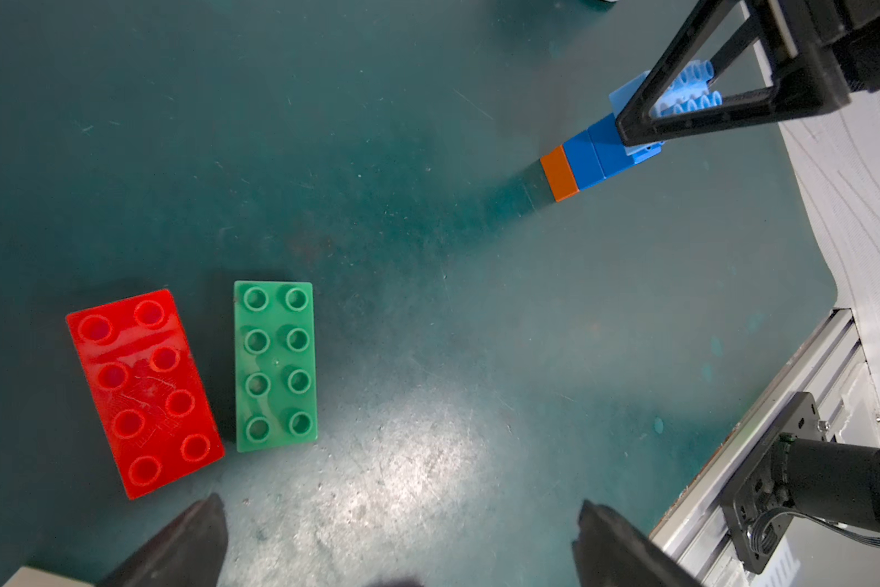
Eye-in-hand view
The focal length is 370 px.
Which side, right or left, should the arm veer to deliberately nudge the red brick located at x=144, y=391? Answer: left
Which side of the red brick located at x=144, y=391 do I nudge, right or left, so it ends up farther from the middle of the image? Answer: right
